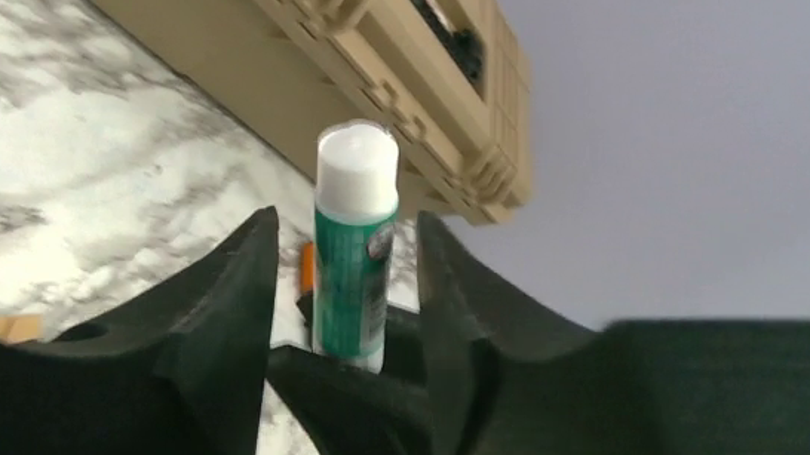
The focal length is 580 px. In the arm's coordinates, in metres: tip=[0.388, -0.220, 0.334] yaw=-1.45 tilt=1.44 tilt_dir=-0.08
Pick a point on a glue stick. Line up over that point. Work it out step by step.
Glue stick: pixel (358, 156)
Going straight down, the gripper lands: left of the image
Offset right in the image ≈ -0.023 m (measured in the arm's xy plane; from this camera angle, the point appears right of the landing spot)
Offset up in the image ≈ 0.005 m
Image right, in the arm's axes = (cos(yaw), sin(yaw)) = (cos(-1.45), sin(-1.45)) = (0.121, -0.993)
Image up, in the arm's axes = (-sin(yaw), cos(yaw)) = (0.993, 0.121)
Move = offset right × image right + offset up × image up = -0.023 × (0.121, -0.993) + 0.005 × (0.993, 0.121) = (0.002, 0.023) m
Goal = tip + move = (0.388, -0.220) + (0.002, 0.023) = (0.390, -0.197) m
Distance to move = √(0.002² + 0.023²) = 0.023 m
Lined up before the move (within 0.02 m)? 0.023 ≥ 0.02, so no
